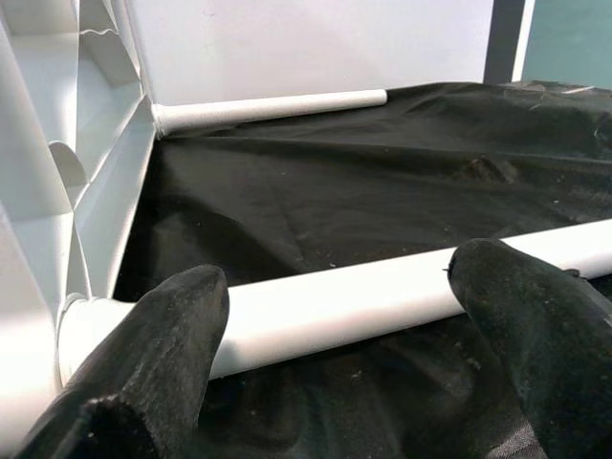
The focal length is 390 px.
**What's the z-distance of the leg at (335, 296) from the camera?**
I'd estimate 17.7 cm.

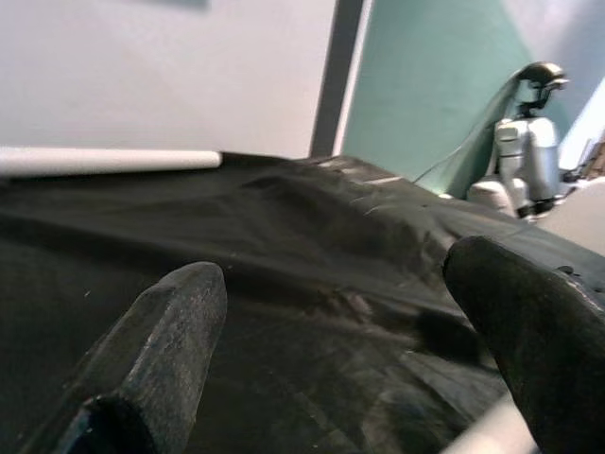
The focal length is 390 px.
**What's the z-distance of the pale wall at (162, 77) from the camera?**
I'd estimate 62.6 cm.

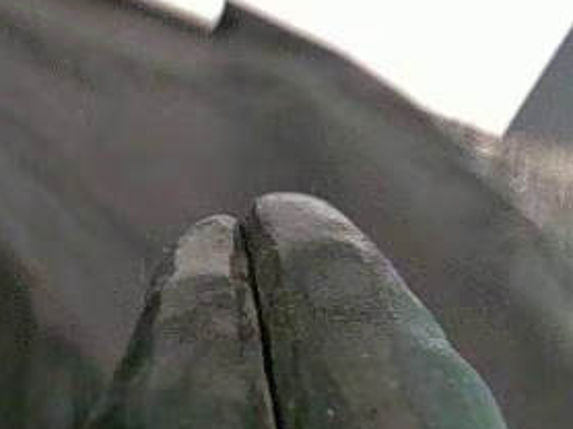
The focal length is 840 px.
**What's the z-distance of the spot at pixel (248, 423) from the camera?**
I'd estimate 6.3 cm.

